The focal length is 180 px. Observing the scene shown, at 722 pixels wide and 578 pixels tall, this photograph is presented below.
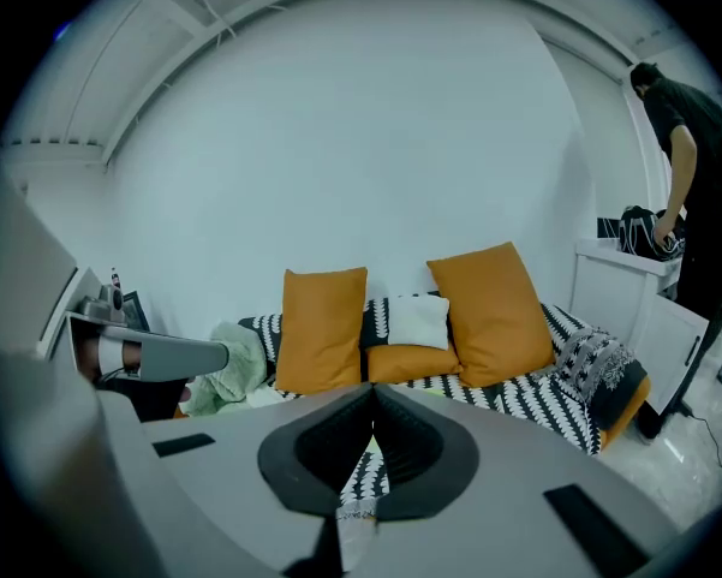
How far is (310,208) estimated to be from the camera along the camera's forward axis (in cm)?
75.1

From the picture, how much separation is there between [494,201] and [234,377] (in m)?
1.335

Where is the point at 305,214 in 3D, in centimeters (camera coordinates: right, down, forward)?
(-24.6, -33.0, 76.0)

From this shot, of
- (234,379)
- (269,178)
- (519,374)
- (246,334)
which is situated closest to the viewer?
(519,374)

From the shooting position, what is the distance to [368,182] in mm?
690

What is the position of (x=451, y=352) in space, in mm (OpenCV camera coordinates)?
(326, 232, 587)

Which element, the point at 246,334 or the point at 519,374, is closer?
the point at 519,374

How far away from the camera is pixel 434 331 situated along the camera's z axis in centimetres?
60.8

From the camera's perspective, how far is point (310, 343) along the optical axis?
0.623 m

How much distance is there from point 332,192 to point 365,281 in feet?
1.338

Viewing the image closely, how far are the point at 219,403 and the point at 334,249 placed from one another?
33.27 inches

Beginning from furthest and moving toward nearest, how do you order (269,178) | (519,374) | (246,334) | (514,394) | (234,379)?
(246,334), (269,178), (234,379), (519,374), (514,394)

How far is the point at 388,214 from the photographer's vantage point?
28.07 inches

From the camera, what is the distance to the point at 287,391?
67.9 cm

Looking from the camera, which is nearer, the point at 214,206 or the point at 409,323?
the point at 409,323

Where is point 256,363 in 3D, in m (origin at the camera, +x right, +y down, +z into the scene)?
(-0.501, 0.348, 0.763)

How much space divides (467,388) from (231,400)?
935 millimetres

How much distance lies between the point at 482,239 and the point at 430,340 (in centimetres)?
49.0

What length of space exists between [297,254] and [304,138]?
1.740ft

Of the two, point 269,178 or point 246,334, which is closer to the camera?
point 269,178

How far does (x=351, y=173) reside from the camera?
68.9 centimetres

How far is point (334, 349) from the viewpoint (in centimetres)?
61.6

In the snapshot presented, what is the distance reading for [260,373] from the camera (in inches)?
29.26
